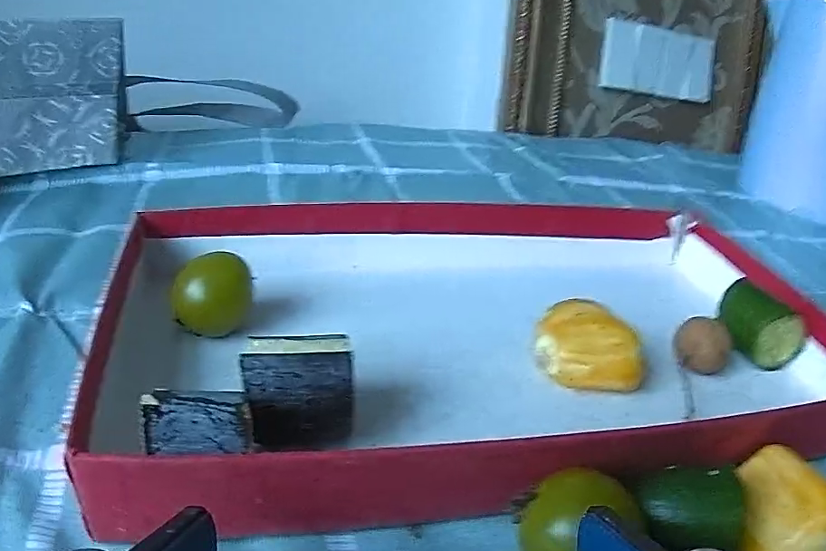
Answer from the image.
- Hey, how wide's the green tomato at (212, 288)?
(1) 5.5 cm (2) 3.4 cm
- 2
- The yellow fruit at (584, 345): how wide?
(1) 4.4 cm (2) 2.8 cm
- 1
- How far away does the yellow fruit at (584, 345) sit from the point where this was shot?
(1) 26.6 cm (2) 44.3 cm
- 1
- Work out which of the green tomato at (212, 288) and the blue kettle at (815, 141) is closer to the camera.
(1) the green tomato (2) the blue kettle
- 1
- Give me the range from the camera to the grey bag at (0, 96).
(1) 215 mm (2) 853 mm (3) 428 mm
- 3
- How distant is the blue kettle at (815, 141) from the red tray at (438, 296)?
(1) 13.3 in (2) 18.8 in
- 2
